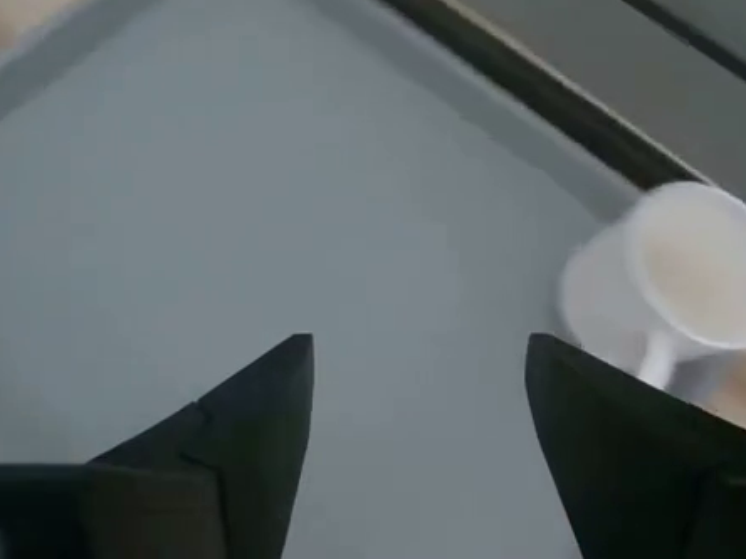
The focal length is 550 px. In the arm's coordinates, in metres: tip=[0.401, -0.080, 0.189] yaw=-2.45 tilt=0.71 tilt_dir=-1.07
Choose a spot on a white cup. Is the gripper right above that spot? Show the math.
White cup: pixel (677, 282)
Where the gripper would land: (327, 415)
Offset right in the picture ≈ 0.163 m
Offset up in the picture ≈ 0.060 m
Picture right, in the arm's axes = (cos(yaw), sin(yaw)) = (cos(-2.45), sin(-2.45)) = (-0.770, -0.638)
Picture up, in the arm's axes = (-sin(yaw), cos(yaw)) = (0.638, -0.770)
Move = offset right × picture right + offset up × picture up = 0.163 × (-0.770, -0.638) + 0.060 × (0.638, -0.770) = (-0.087, -0.150) m
Goal = tip + move = (0.401, -0.080) + (-0.087, -0.150) = (0.314, -0.230) m
Length of the move = √((-0.087)² + (-0.150)²) = 0.173 m
Lined up (within 0.02 m)? 0.173 ≥ 0.02, so no
